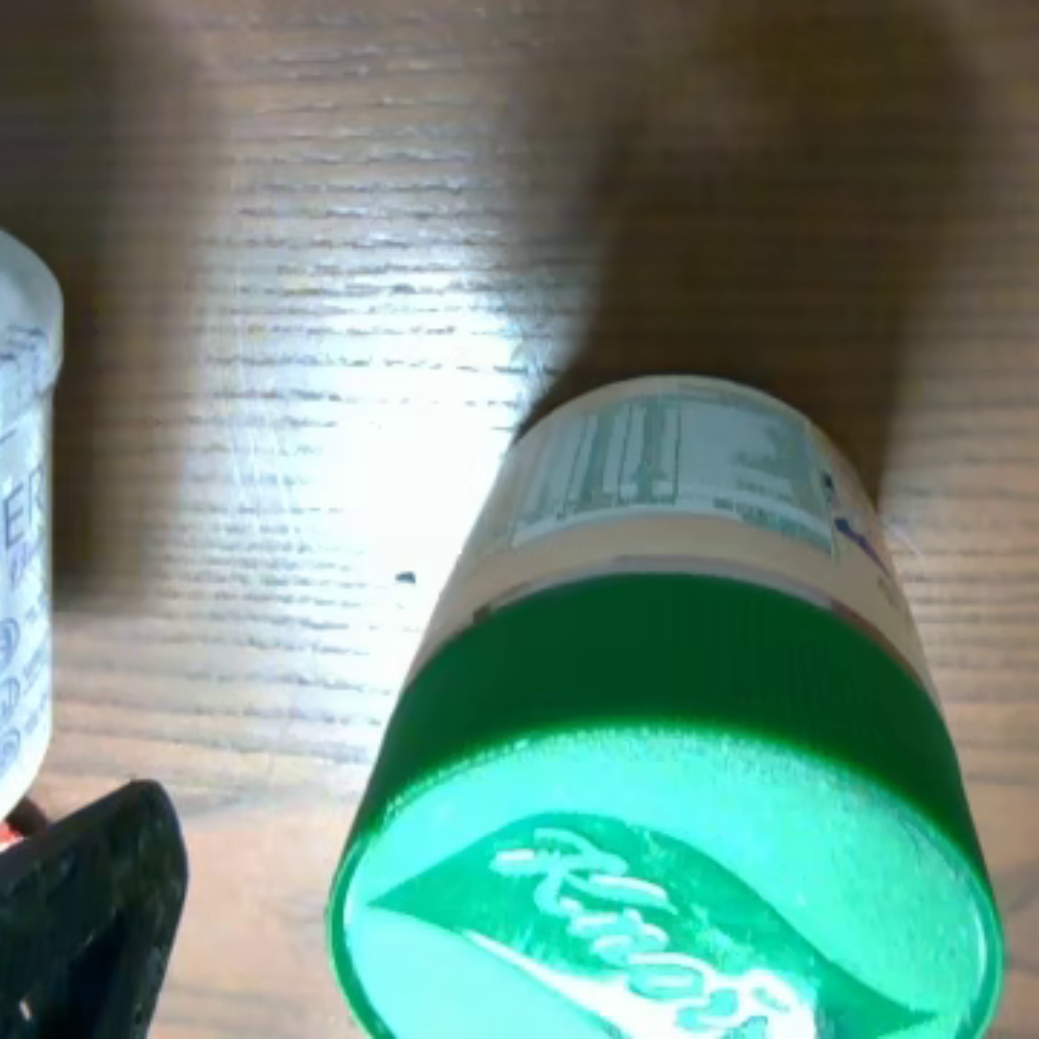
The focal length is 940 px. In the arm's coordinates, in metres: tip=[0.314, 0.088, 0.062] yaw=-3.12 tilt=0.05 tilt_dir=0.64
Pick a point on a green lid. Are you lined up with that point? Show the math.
Green lid: at (662, 849)
Spot straight below the gripper: (635, 859)
Error right in the image ≈ 0.003 m
Error up in the image ≈ 0.009 m
Image right, in the arm's axes = (cos(yaw), sin(yaw)) = (cos(-3.12), sin(-3.12)) = (-1.000, -0.022)
Image up, in the arm's axes = (-sin(yaw), cos(yaw)) = (0.022, -1.000)
Move = error right * image right + error up * image up = 0.003 * (-1.000, -0.022) + 0.009 * (0.022, -1.000) = (-0.003, -0.009) m
Target = tip + move = (0.314, 0.088) + (-0.003, -0.009) = (0.311, 0.079) m
Distance to move = sqrt((-0.003)^2 + (-0.009)^2) = 0.009 m
Lined up (within 0.02 m)? 0.009 < 0.02, so yes
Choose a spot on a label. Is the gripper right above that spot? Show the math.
Label: at (676, 474)
Spot straight below the gripper: (635, 859)
Error right in the image ≈ 0.004 m
Error up in the image ≈ 0.027 m
Image right, in the arm's axes = (cos(yaw), sin(yaw)) = (cos(-3.12), sin(-3.12)) = (-1.000, -0.022)
Image up, in the arm's axes = (-sin(yaw), cos(yaw)) = (0.022, -1.000)
Move = error right * image right + error up * image up = 0.004 * (-1.000, -0.022) + 0.027 * (0.022, -1.000) = (-0.003, -0.027) m
Target = tip + move = (0.314, 0.088) + (-0.003, -0.027) = (0.311, 0.061) m
Distance to move = sqrt((-0.003)^2 + (-0.027)^2) = 0.027 m
Lined up (within 0.02 m)? 0.027 >= 0.02, so no
